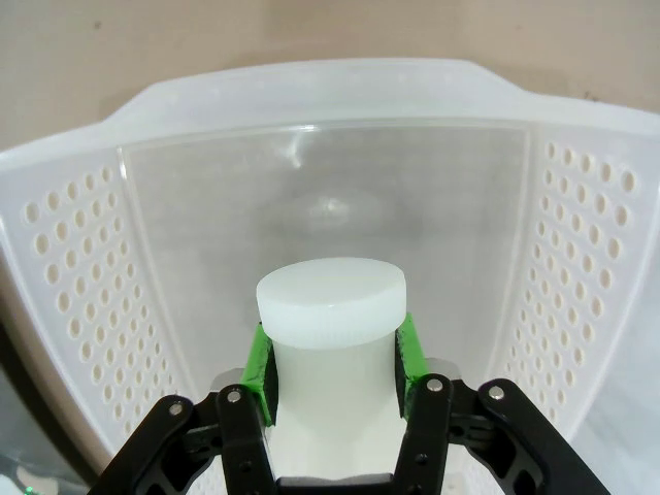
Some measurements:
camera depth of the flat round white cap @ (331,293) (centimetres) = 12
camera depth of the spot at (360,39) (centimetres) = 13
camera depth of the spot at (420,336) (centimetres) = 19
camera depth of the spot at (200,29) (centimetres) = 12
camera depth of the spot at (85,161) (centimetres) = 13
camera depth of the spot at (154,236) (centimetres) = 16
